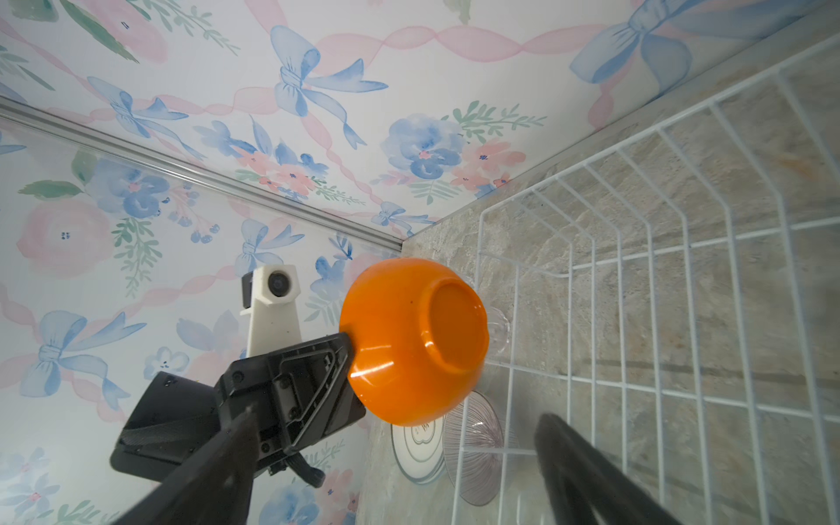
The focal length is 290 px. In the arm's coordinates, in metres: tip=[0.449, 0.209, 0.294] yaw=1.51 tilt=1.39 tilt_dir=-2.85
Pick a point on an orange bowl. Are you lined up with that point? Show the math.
Orange bowl: at (412, 323)
Where the gripper would land, going straight down: (758, 480)
Error right in the image ≈ -0.036 m
Error up in the image ≈ 0.064 m
Image right, in the arm's axes = (cos(yaw), sin(yaw)) = (cos(1.51), sin(1.51)) = (0.061, 0.998)
Image up, in the arm's axes = (-sin(yaw), cos(yaw)) = (-0.998, 0.061)
Move = error right · image right + error up · image up = -0.036 · (0.061, 0.998) + 0.064 · (-0.998, 0.061) = (-0.066, -0.032) m
Goal = tip + move = (0.449, 0.209) + (-0.066, -0.032) = (0.383, 0.177) m
Length of the move = √((-0.066)² + (-0.032)²) = 0.073 m
Lined up (within 0.02 m)? 0.073 ≥ 0.02, so no
